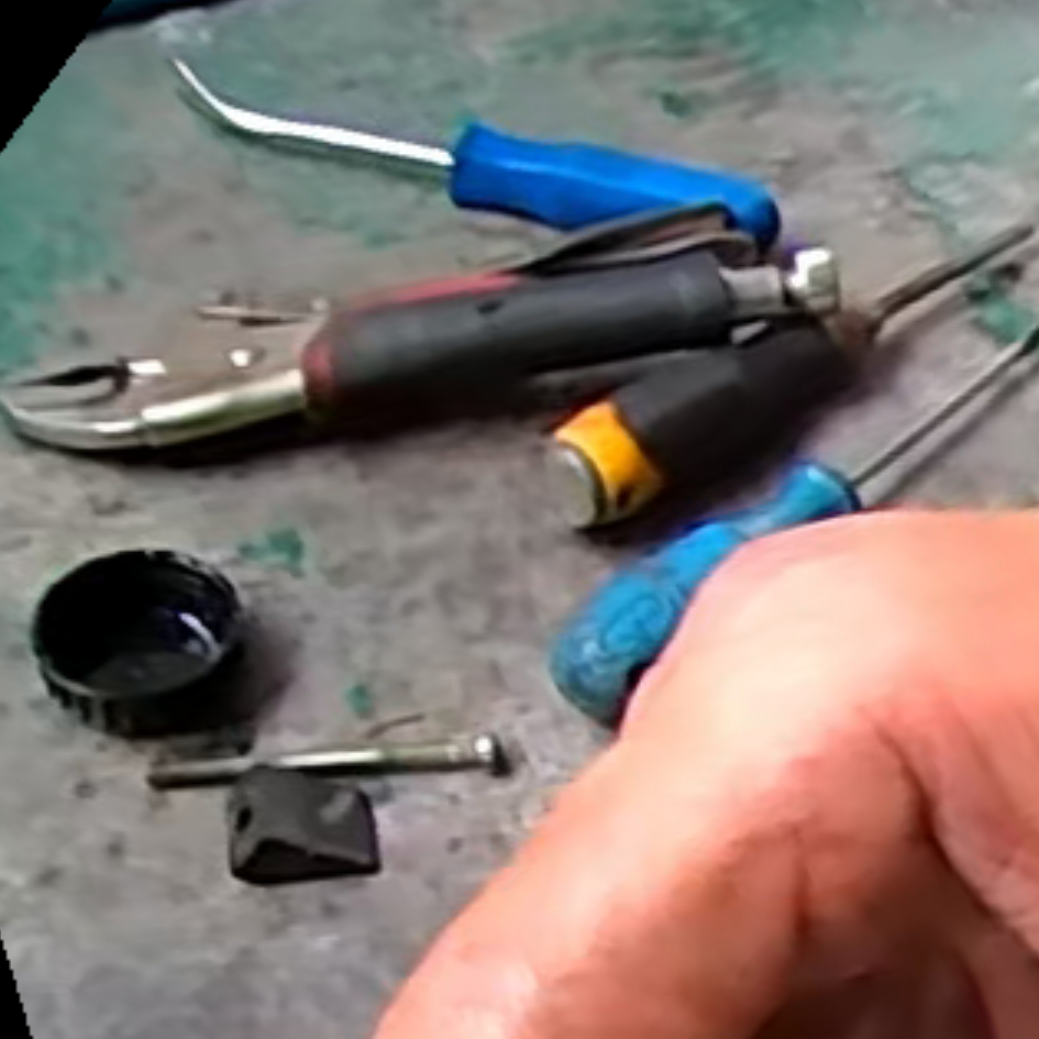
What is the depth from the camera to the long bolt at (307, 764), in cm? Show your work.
Opposite edges: (151, 769), (507, 753)
Real size across the view ≈ 7.9 cm
Size in the image = √((507 - 151)² + (769 - 753)²) = 356 px
Focal length ≈ 1960 px
Distance from the camera = focal length · real size / size in the image = 1960 · 7.9 / 356 = 43.5 cm
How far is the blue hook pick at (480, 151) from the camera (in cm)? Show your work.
Opposite edges: (209, 113), (780, 230)
Real size across the view ≈ 17.9 cm
Size in the image = √((780 - 209)² + (230 - 113)²) = 583 px
Distance from the camera = focal length · real size / size in the image = 1960 · 17.9 / 583 = 60.2 cm
